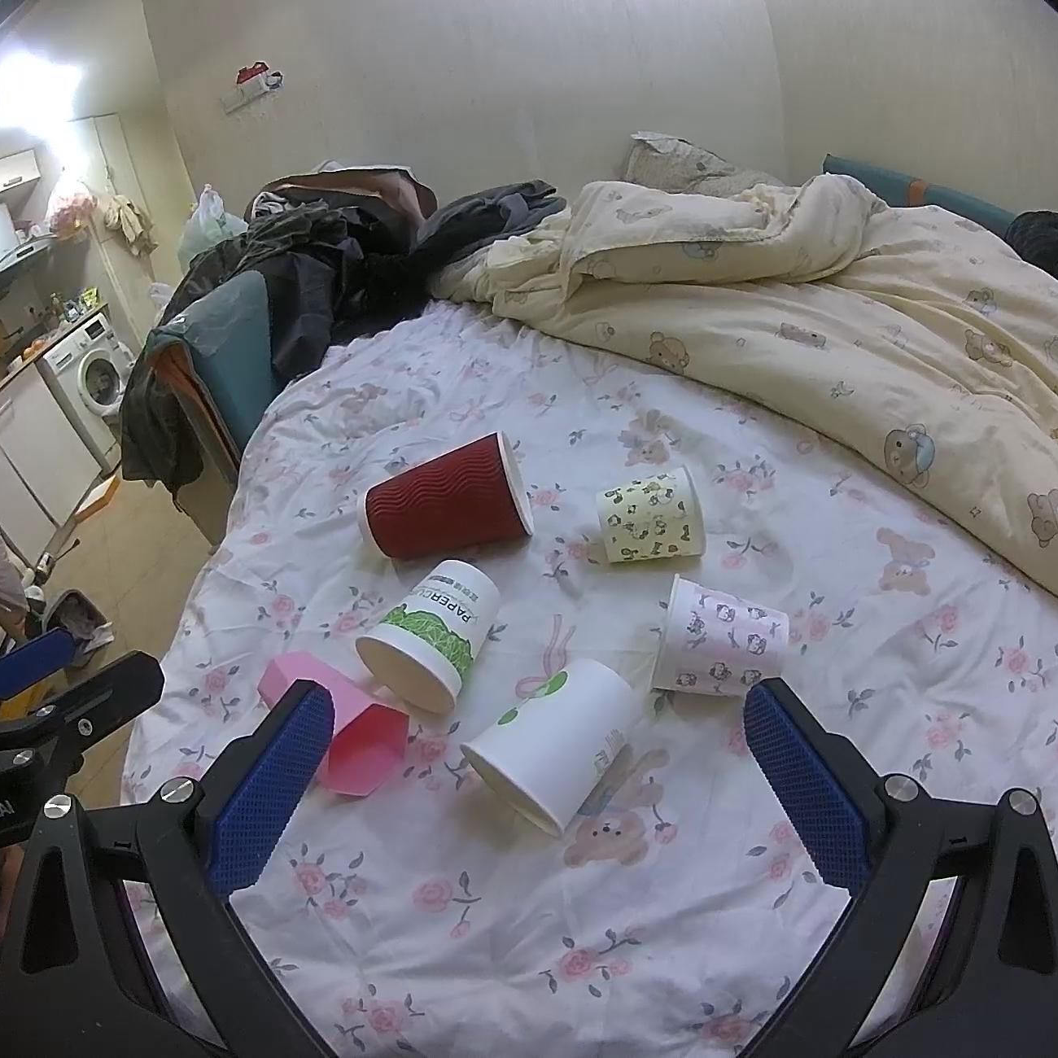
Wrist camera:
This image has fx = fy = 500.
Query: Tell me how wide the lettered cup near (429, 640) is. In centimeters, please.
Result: 6.0
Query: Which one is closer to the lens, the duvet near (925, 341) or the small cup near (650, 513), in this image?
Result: small cup
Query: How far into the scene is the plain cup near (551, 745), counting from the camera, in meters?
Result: 0.220
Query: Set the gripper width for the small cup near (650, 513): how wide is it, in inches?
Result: 2.7
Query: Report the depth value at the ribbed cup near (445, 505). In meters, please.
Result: 0.360
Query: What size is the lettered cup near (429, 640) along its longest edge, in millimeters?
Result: 94
